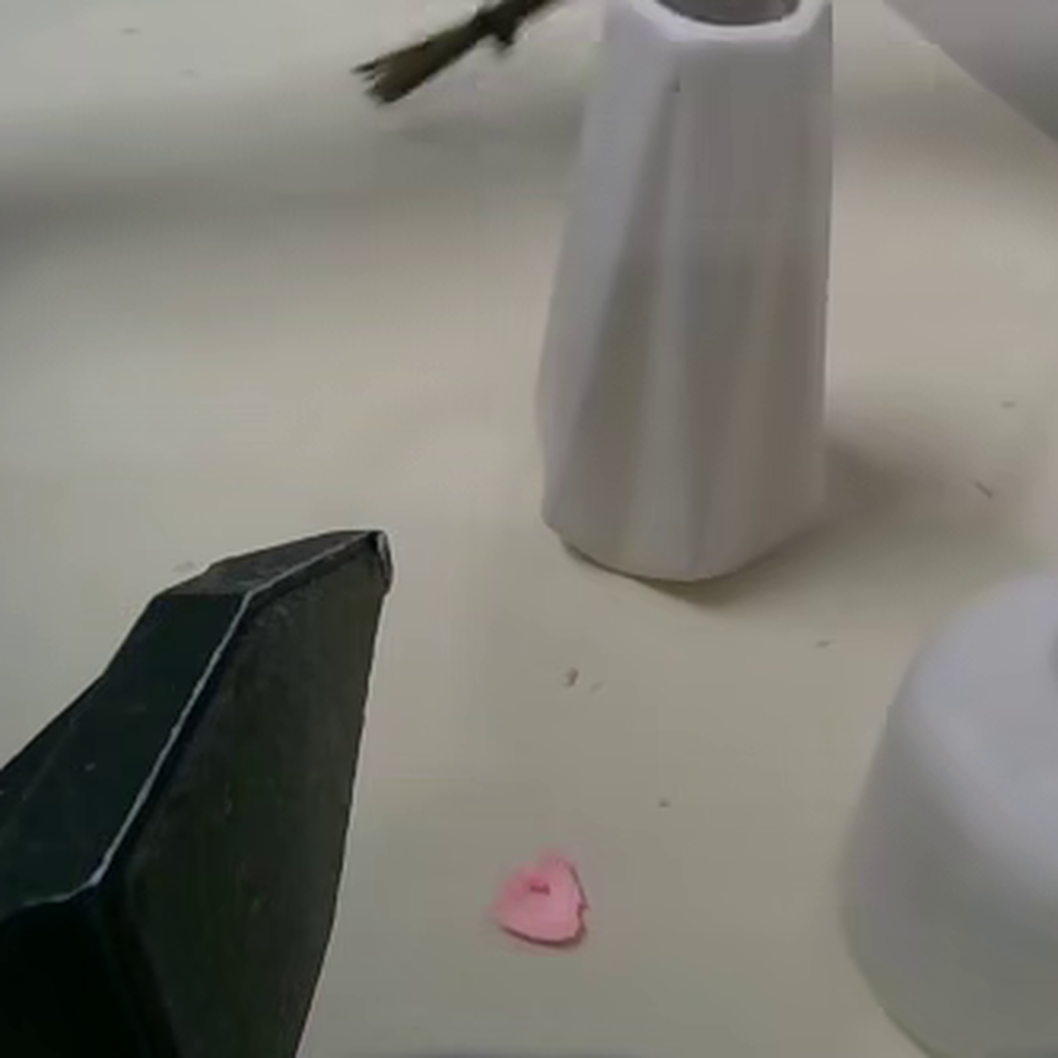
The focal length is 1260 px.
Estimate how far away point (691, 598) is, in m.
0.32
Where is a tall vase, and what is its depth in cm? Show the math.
Location: (691, 290)
Opposite edges: (560, 262), (827, 270)
Apparent span = sqrt((827 - 560)**2 + (270 - 262)**2) = 267 px
Actual span ~ 5.8 cm
Depth = focal length * actual span / apparent span = 1260 * 5.8 / 267 = 27.4 cm
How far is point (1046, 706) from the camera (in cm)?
19.4
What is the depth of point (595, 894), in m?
0.26
